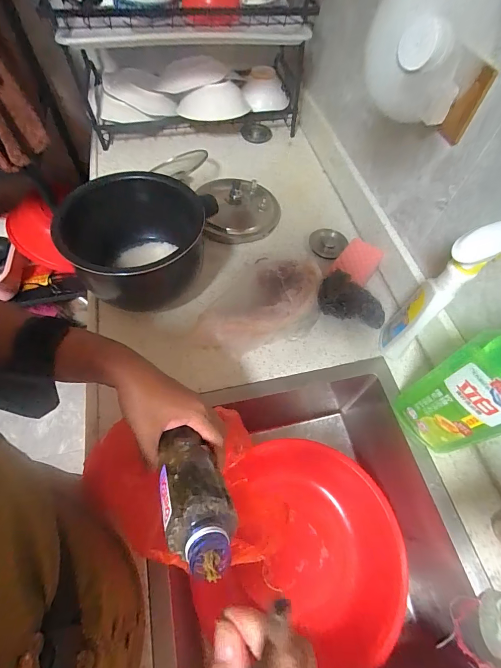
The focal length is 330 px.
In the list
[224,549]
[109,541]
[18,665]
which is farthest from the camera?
[109,541]

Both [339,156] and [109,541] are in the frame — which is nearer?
[109,541]

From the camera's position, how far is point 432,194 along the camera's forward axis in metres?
0.547

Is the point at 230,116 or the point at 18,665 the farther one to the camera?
the point at 230,116

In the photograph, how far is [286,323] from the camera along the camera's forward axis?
0.551 metres

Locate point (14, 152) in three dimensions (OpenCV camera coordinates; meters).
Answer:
(-0.452, -0.347, 0.627)

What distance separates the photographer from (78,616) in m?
0.233

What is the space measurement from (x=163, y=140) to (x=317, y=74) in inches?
17.44

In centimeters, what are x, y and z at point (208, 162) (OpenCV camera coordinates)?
(-10.9, -43.9, 84.2)

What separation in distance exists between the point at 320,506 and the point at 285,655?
503mm

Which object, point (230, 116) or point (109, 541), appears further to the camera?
point (230, 116)

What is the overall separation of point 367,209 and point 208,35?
475 mm

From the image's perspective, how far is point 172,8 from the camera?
624 millimetres

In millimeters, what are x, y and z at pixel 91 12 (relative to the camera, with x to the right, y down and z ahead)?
(-287, -578, 590)

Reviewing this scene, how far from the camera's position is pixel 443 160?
0.518 m

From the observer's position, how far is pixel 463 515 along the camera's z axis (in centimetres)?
47.0

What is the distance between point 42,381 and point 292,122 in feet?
3.183

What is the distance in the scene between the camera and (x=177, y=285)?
57.1 cm

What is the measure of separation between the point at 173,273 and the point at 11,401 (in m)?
0.312

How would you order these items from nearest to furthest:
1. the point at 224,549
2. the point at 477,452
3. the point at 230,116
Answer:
the point at 224,549 < the point at 477,452 < the point at 230,116

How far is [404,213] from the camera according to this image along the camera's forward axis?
61.3cm

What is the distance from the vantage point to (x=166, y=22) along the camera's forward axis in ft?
2.068

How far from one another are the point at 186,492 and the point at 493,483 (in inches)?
18.79
